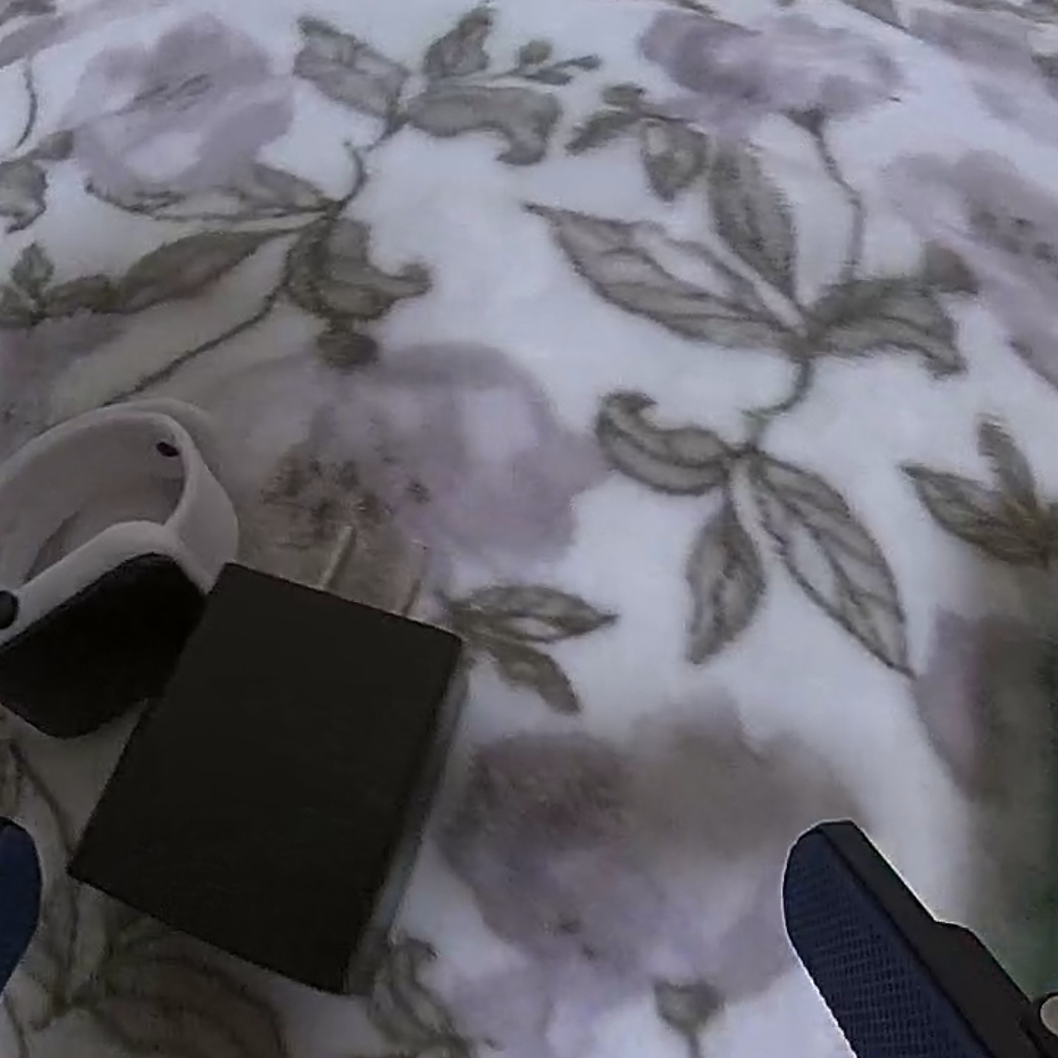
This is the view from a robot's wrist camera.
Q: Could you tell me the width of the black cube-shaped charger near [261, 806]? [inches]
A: Looks like 1.6 inches.
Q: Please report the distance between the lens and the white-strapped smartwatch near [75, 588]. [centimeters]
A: Roughly 12.3 centimeters.
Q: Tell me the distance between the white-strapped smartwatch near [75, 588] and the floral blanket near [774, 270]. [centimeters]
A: My estimate is 14.4 centimeters.
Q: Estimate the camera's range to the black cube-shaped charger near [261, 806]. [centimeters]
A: 11.2 centimeters, roughly.
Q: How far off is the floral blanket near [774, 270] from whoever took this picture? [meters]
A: Estimated at 0.166 meters.
